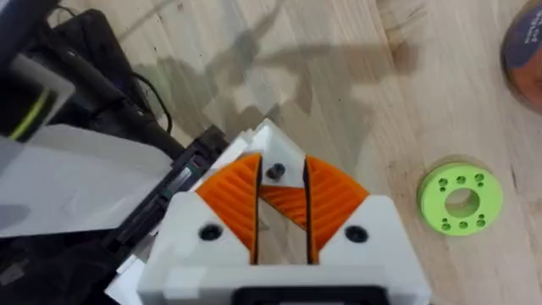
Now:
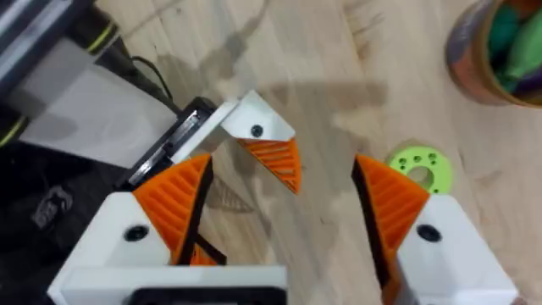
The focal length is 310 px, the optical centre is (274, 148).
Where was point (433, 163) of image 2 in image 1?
[479, 184]
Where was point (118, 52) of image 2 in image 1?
[98, 74]
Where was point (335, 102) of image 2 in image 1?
[364, 112]
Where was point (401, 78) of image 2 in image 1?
[445, 83]
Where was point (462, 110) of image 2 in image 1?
[519, 122]
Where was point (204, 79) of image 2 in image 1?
[211, 85]
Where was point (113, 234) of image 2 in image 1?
on the gripper
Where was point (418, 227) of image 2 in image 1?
on the gripper
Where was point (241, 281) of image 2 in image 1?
on the gripper
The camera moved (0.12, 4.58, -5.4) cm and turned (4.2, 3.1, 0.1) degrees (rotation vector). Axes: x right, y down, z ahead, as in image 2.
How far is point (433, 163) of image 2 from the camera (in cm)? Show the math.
In image 1: (479, 184)
Lens distortion: small
Corrected for the turn = (479, 184) rotated by (-4.2, -3.1, -0.1) degrees = (458, 205)
Disparity in y = 205 - 163 = 42 px
Pixels from centre = 205 - 148 = 57 px
Depth = (focal length × move down - pixels from centre × move ahead) / disparity = (310 × 4.58 - 57 × (-5.4)) / 42 = (1419.8 - (-307.8)) / 42 = 1727.6 / 42 = 41.1 cm
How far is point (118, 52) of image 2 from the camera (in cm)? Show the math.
In image 1: (98, 74)
Lens distortion: small
Corrected for the turn = (98, 74) rotated by (-4.2, -3.1, -0.1) degrees = (78, 96)
Disparity in y = 96 - 52 = 44 px
Pixels from centre = 96 - 148 = -52 px
Depth = (focal length × move down - pixels from centre × move ahead) / disparity = (310 × 4.58 - (-52) × (-5.4)) / 44 = (1419.8 - 280.8) / 44 = 1139 / 44 = 25.9 cm
